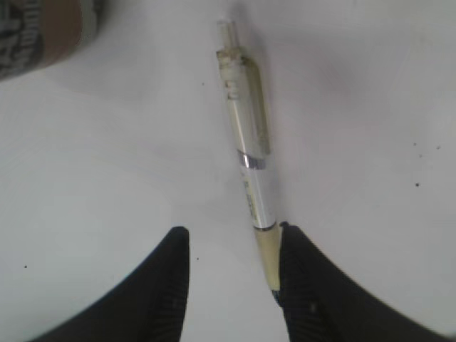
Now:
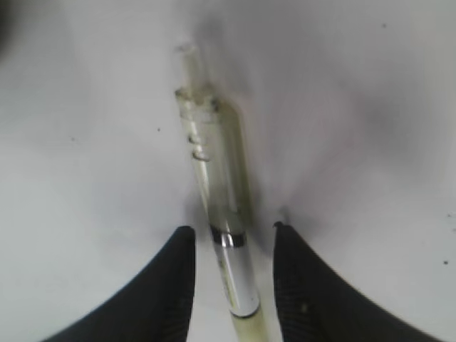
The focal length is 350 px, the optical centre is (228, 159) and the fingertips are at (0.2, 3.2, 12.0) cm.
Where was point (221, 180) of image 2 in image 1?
[247, 115]
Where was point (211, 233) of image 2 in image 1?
[238, 157]
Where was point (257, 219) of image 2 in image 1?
[272, 152]
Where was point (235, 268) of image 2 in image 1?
[257, 186]
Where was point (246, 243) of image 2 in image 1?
[265, 168]
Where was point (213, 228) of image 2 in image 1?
[240, 152]
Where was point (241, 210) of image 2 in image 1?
[262, 141]
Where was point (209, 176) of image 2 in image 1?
[239, 111]
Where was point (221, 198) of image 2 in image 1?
[247, 129]
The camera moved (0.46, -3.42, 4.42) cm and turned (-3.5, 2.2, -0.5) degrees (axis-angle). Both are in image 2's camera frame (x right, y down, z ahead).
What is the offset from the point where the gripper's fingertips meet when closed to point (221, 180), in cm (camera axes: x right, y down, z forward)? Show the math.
In image 1: (247, 115)
Lens distortion: small
With the camera's turn undone = (247, 115) rotated by (3.5, -2.2, 0.5) degrees = (234, 93)
Disparity in y = 93 - 180 = -87 px
Pixels from centre = 93 - 159 = -66 px
Depth = (focal length * move down - pixels from centre * move ahead) / disparity = (350 * (-3.42) - (-66) * 4.42) / (-87) = (-1197 - (-291.72)) / (-87) = -905.28 / (-87) = 10.4 cm
Right of the camera = (x - centre x) * depth / focal length = (221 - 228) * 10.4 / 350 = -0.2 cm
Down from the camera = (y - centre y) * depth / focal length = (180 - 159) * 10.4 / 350 = 0.6 cm
From the fingertips = (right, down, depth) - fingertips = (-0.2, 0.6, 10.4) - (0.2, 3.2, 12.0) = (-0.4, -2.6, -1.6) cm
Is that point where the fingertips would close? no
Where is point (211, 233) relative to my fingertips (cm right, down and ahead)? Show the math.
In image 1: (238, 157)
Lens distortion: small
With the camera's turn undone = (238, 157) rotated by (3.5, -2.2, 0.5) degrees = (225, 136)
Disparity in y = 136 - 233 = -97 px
Pixels from centre = 136 - 159 = -23 px
Depth = (focal length * move down - pixels from centre * move ahead) / disparity = (350 * (-3.42) - (-23) * 4.42) / (-97) = (-1197 - (-101.66)) / (-97) = -1095.34 / (-97) = 11.3 cm
Right of the camera = (x - centre x) * depth / focal length = (211 - 228) * 11.3 / 350 = -0.5 cm
Down from the camera = (y - centre y) * depth / focal length = (233 - 159) * 11.3 / 350 = 2.4 cm
From the fingertips = (right, down, depth) - fingertips = (-0.5, 2.4, 11.3) - (0.2, 3.2, 12.0) = (-0.7, -0.8, -0.7) cm
Is that point where the fingertips would close? yes
